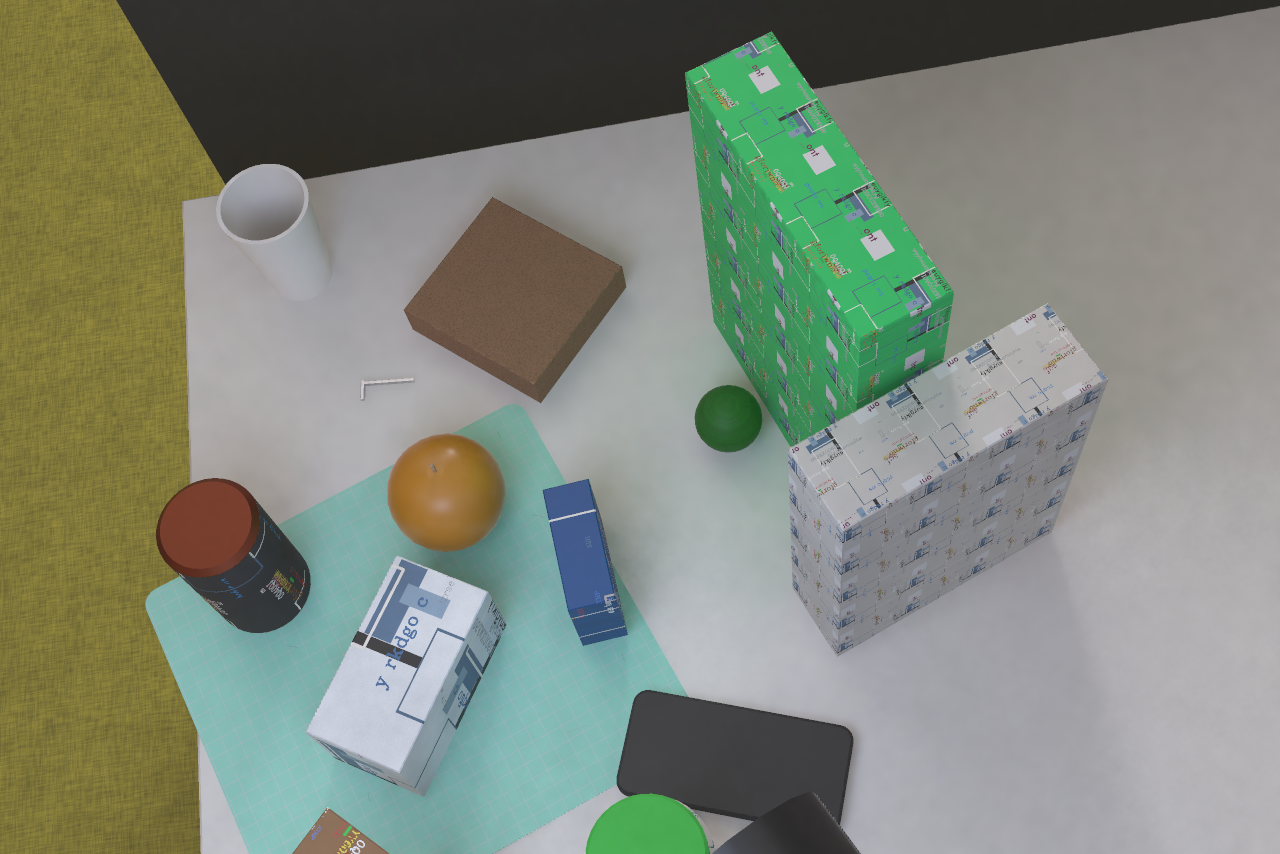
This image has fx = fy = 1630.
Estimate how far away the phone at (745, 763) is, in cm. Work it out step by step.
Real span ≈ 14.3 cm
Opposite edges: (624, 741), (846, 782)
Span in pixels = √((846 - 624)² + (782 - 741)²) = 226 px
Depth = focal length · real span / span in pixels = 1630 · 14.3 / 226 = 103.1 cm
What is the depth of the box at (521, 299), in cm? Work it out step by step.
Real span ≈ 12.1 cm
Opposite edges: (446, 256), (588, 338)
Span in pixels = √((588 - 446)² + (338 - 256)²) = 164 px
Depth = focal length · real span / span in pixels = 1630 · 12.1 / 164 = 120.3 cm
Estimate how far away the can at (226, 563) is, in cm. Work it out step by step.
Real span ≈ 6.4 cm
Opposite edges: (198, 592), (271, 519)
Span in pixels = √((271 - 198)² + (592 - 519)²) = 103 px
Depth = focal length · real span / span in pixels = 1630 · 6.4 / 103 = 101.3 cm
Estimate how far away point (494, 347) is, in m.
1.147
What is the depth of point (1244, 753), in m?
1.013
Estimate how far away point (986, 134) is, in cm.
121.9
